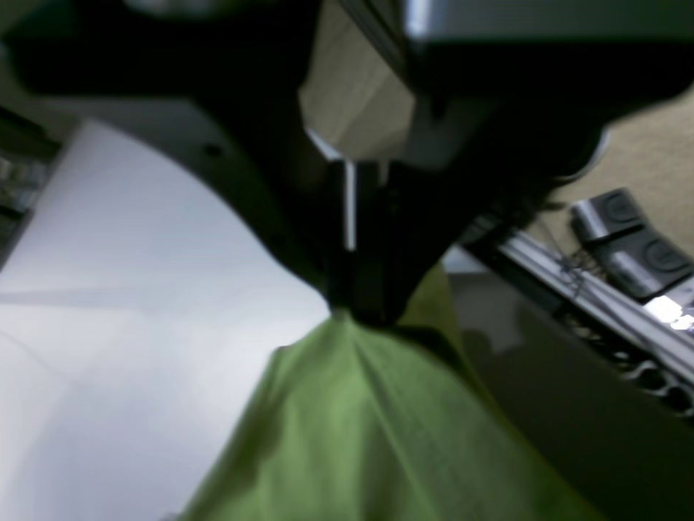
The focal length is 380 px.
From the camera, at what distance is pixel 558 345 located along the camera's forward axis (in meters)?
0.14

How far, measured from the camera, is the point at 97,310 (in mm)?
423

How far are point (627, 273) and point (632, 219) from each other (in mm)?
111

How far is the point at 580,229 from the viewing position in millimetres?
801

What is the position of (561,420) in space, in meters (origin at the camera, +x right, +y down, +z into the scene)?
(0.074, 0.055, 0.134)

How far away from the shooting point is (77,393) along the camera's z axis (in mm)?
387

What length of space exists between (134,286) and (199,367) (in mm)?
159

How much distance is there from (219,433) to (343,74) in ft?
5.19

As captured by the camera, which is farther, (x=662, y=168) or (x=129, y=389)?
(x=662, y=168)

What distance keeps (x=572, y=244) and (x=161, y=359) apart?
81.4 cm

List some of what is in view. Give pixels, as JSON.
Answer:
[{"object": "fabric", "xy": [363, 435]}]

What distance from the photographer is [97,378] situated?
1.215ft

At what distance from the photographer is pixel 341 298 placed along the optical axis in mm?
103

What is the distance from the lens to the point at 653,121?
80.3 cm

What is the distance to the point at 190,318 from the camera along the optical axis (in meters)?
0.31

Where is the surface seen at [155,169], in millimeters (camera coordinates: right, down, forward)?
(-221, -105, 457)

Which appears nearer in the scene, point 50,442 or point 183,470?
point 183,470

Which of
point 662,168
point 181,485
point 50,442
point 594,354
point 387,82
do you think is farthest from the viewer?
point 387,82
